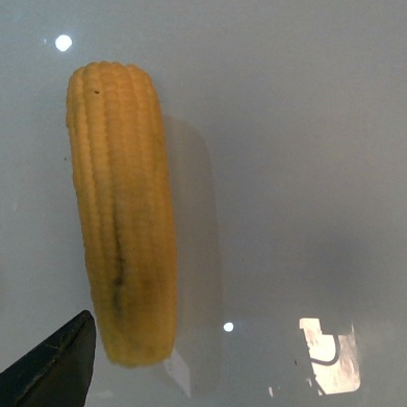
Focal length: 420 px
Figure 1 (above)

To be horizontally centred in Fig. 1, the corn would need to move right.
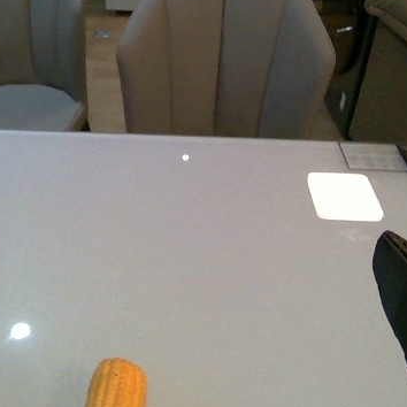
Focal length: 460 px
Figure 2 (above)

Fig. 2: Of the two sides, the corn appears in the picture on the left.
